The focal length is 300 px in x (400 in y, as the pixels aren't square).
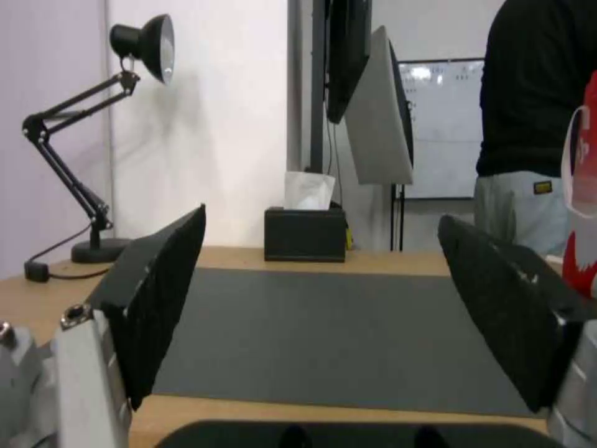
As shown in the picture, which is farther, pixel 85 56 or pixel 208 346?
pixel 85 56

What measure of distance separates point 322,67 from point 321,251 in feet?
1.597

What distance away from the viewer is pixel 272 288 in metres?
0.537

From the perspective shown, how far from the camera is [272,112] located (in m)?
0.848

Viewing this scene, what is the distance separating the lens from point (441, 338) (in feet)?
1.203

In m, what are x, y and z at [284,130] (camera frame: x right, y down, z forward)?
(-0.034, -0.200, 0.849)

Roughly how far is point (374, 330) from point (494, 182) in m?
0.987

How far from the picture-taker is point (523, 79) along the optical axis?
1.025m

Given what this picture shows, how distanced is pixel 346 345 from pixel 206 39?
77.1cm

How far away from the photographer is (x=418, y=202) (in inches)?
108.74

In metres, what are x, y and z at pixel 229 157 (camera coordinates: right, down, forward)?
(-0.192, -0.147, 0.866)

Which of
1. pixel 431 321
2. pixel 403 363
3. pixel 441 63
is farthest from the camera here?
pixel 441 63

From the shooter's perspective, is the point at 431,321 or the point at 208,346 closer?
the point at 208,346

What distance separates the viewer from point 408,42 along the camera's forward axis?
263.7 centimetres

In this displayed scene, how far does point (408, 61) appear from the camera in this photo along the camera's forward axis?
8.289 ft

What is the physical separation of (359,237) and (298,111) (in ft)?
6.874

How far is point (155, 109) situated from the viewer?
0.873m

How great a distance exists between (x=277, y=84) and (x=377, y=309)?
0.581 metres

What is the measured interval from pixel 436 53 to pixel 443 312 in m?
2.690

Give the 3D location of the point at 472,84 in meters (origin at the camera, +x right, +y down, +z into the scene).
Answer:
(1.475, -0.883, 2.494)

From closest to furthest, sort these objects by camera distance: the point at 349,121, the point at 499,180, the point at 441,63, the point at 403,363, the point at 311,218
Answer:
1. the point at 403,363
2. the point at 311,218
3. the point at 499,180
4. the point at 349,121
5. the point at 441,63

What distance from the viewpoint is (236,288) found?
0.537 metres

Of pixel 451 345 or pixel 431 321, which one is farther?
pixel 431 321
